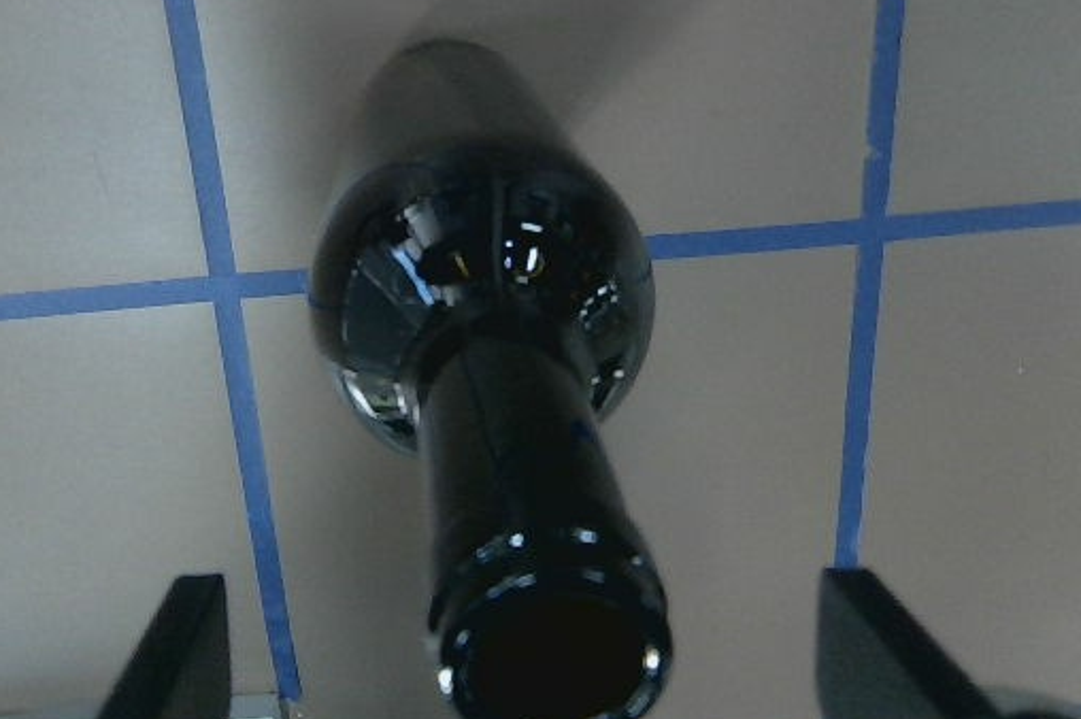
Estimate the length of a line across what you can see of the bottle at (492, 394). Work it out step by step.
Actual span ≈ 5.6 cm
Edges: (349, 402), (625, 387)
Span in pixels = sqrt((625 - 349)^2 + (402 - 387)^2) = 276 px
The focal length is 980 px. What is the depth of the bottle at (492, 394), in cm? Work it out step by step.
Distance from the camera = focal length * actual span / span in pixels = 980 * 5.6 / 276 = 19.9 cm
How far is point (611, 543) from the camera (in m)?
0.11
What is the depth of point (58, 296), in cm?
35.9
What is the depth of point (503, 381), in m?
0.15
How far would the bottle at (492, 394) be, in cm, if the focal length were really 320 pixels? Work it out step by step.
Distance from the camera = focal length * actual span / span in pixels = 320 * 5.6 / 276 = 6.5 cm
